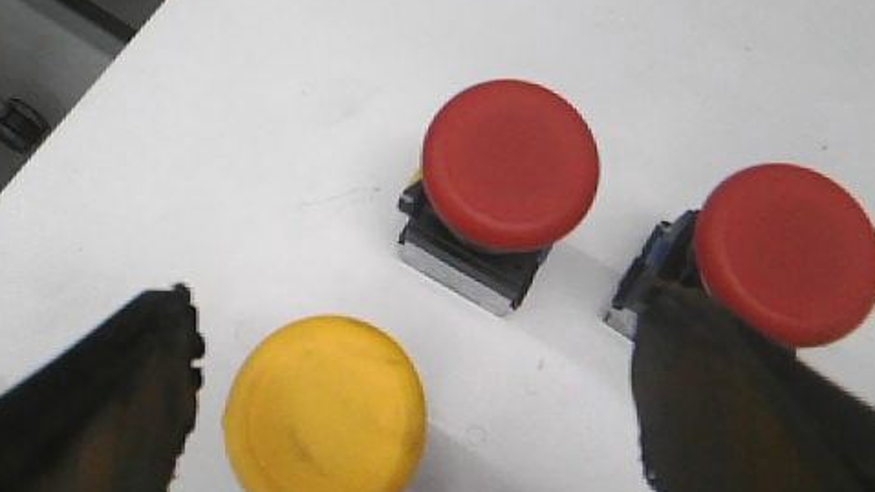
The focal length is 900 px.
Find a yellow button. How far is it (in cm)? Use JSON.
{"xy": [326, 421], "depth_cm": 16.9}
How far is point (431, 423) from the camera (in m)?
0.241
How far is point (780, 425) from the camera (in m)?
0.083
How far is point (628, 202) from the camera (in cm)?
26.7
